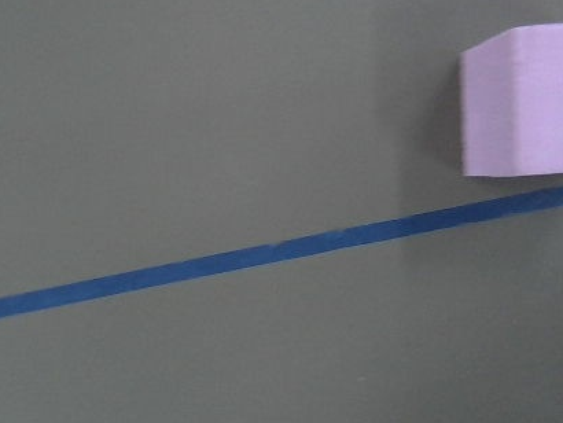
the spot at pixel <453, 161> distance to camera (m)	0.33
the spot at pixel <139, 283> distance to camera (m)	0.32
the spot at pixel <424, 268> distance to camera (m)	0.33
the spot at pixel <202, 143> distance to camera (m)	0.32
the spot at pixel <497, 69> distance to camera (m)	0.29
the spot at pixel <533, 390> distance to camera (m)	0.34
